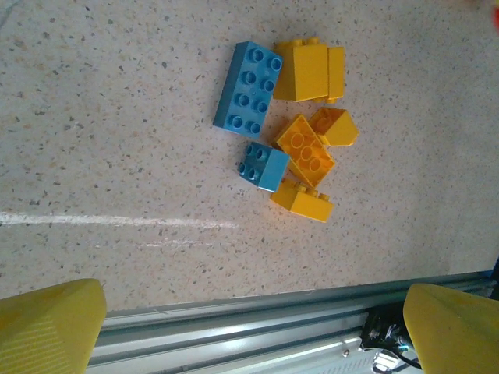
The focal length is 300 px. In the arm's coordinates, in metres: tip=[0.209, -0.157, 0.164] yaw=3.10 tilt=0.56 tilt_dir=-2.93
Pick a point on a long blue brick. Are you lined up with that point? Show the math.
Long blue brick: pixel (249, 87)
Spot straight below the gripper: (143, 173)
Gap right in the picture ~ 0.078 m
Gap up in the picture ~ 0.058 m
Picture right, in the arm's axes = (cos(yaw), sin(yaw)) = (cos(3.10), sin(3.10)) = (-0.999, 0.042)
Picture up, in the arm's axes = (-sin(yaw), cos(yaw)) = (-0.042, -0.999)
Move = gap right * picture right + gap up * picture up = 0.078 * (-0.999, 0.042) + 0.058 * (-0.042, -0.999) = (-0.080, -0.055) m
New position = tip + move = (0.209, -0.157) + (-0.080, -0.055) = (0.129, -0.212) m
Distance to move = sqrt((-0.080)**2 + (-0.055)**2) = 0.097 m
Lined up (within 0.02 m)? 0.097 >= 0.02, so no
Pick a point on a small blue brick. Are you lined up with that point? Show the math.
Small blue brick: pixel (263, 166)
Spot straight below the gripper: (143, 173)
Gap right in the picture ~ 0.083 m
Gap up in the picture ~ 0.001 m
Picture right, in the arm's axes = (cos(yaw), sin(yaw)) = (cos(3.10), sin(3.10)) = (-0.999, 0.042)
Picture up, in the arm's axes = (-sin(yaw), cos(yaw)) = (-0.042, -0.999)
Move = gap right * picture right + gap up * picture up = 0.083 * (-0.999, 0.042) + 0.001 * (-0.042, -0.999) = (-0.083, 0.002) m
New position = tip + move = (0.209, -0.157) + (-0.083, 0.002) = (0.126, -0.155) m
Distance to move = sqrt((-0.083)**2 + 0.002**2) = 0.083 m
Lined up (within 0.02 m)? 0.083 >= 0.02, so no
